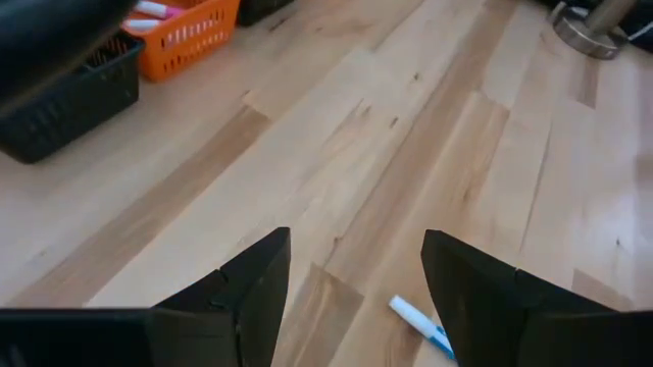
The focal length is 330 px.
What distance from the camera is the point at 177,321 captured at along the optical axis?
0.040 m

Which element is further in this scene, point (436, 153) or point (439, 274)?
point (436, 153)

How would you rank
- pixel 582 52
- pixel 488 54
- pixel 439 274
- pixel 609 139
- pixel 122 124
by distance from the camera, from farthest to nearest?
pixel 582 52 > pixel 488 54 > pixel 609 139 > pixel 122 124 > pixel 439 274

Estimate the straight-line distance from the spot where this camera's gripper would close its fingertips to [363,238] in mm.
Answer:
127

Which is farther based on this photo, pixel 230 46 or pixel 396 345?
pixel 230 46

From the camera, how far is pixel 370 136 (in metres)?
0.288

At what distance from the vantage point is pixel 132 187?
22.2 cm

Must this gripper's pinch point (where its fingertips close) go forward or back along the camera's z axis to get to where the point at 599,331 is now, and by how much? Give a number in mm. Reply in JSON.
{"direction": "back", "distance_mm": 63}

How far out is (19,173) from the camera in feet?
0.695

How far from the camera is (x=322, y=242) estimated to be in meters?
0.227

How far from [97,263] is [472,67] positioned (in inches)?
15.58

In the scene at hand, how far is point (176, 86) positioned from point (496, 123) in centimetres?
30.3

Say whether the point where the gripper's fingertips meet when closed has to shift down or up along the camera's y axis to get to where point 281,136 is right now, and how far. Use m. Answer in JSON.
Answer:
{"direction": "up", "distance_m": 0.060}

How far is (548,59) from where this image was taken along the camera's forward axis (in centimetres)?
41.9

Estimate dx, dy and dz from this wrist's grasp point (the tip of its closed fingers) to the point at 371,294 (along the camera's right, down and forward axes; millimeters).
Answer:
(18, 51, 105)

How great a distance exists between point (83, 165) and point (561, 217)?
1.225 ft

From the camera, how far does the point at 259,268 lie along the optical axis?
0.075 metres

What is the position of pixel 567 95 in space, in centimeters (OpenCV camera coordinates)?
(28.0, -10.7, 38.2)

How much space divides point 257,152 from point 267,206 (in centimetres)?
4.8

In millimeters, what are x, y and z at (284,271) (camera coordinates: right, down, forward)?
(-13, 24, 94)

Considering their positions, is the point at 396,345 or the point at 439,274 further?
the point at 396,345

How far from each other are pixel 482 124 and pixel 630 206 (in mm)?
152

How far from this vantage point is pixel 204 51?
293 mm

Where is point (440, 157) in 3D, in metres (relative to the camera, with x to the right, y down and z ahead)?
(0.098, -0.026, 0.290)

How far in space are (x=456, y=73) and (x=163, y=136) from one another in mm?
302

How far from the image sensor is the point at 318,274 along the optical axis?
0.214m

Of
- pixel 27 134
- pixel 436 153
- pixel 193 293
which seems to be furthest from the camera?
pixel 436 153
